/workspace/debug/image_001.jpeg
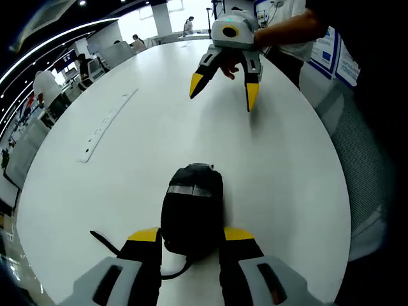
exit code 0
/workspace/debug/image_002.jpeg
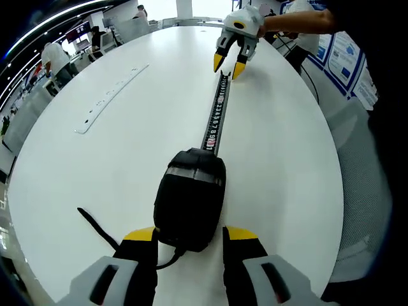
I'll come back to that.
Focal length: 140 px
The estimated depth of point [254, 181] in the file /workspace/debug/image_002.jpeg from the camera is 0.17 m.
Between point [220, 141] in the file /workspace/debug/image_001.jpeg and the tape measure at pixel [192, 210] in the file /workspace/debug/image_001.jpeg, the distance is 0.16 m.
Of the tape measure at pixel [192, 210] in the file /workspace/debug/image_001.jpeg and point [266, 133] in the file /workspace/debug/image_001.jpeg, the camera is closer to the tape measure at pixel [192, 210] in the file /workspace/debug/image_001.jpeg.
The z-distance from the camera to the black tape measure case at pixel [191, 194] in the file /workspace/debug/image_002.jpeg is 0.08 m.
